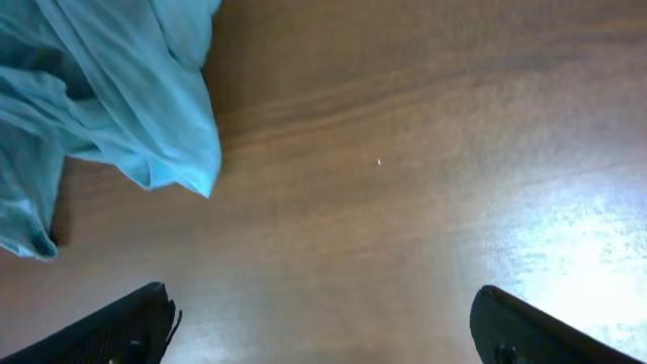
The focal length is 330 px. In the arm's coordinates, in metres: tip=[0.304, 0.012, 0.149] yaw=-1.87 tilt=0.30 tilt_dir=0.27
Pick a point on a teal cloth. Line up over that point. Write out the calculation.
Teal cloth: pixel (126, 109)
Going straight down, the gripper lands at: (356, 191)
Error right in the image: about -0.157 m
Error up in the image: about 0.059 m
Image right, in the arm's axes = (cos(yaw), sin(yaw)) = (cos(-1.87), sin(-1.87)) = (-0.295, -0.956)
Image up, in the arm's axes = (-sin(yaw), cos(yaw)) = (0.956, -0.295)
Move = error right * image right + error up * image up = -0.157 * (-0.295, -0.956) + 0.059 * (0.956, -0.295) = (0.103, 0.133) m
Goal = tip + move = (0.304, 0.012) + (0.103, 0.133) = (0.407, 0.145) m
Length of the move = sqrt(0.103^2 + 0.133^2) = 0.168 m
Already lined up (within 0.02 m)? 0.168 >= 0.02, so no
